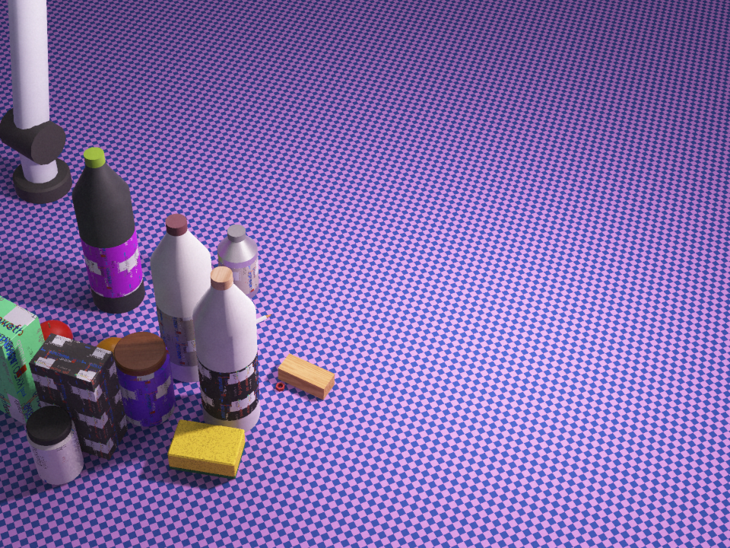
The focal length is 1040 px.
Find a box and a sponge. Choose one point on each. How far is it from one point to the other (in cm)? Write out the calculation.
Box: at (82, 391), depth ≈ 143.7 cm
Sponge: at (206, 449), depth ≈ 152.4 cm
Gap across the image ≈ 18.4 cm
Depth gap = 152.4 − 143.7 = 8.7 cm
Distance = √(gap across the image² + depth gap²) = √(18.4² + 8.7²) = 20.4 cm
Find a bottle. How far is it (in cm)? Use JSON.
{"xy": [179, 293], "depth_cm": 150.6}
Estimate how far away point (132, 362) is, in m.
1.50
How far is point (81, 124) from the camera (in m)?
2.09
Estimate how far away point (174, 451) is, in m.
1.52
